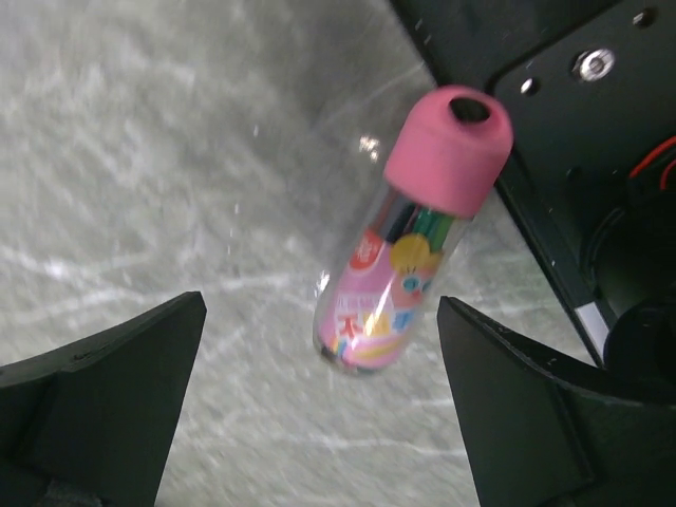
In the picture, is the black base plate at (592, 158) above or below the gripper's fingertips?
above
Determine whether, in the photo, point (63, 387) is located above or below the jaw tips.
below
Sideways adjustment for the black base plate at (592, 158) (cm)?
right 11.0 centimeters
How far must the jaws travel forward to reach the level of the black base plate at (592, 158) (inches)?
2.3 inches
